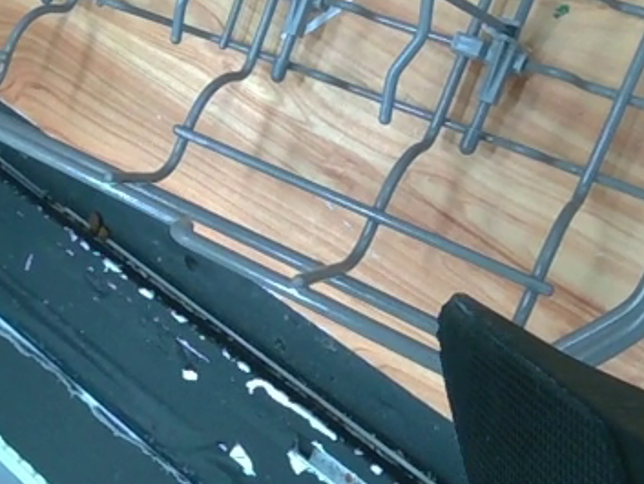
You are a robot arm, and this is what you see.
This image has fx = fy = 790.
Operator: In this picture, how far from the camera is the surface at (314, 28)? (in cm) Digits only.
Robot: 32.6
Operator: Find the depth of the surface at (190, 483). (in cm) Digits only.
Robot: 36.2
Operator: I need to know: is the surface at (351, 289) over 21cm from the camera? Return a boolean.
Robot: true
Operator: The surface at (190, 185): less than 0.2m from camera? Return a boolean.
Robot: false
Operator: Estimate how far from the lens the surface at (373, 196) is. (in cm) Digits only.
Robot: 32.3
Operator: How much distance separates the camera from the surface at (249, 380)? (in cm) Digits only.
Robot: 35.0
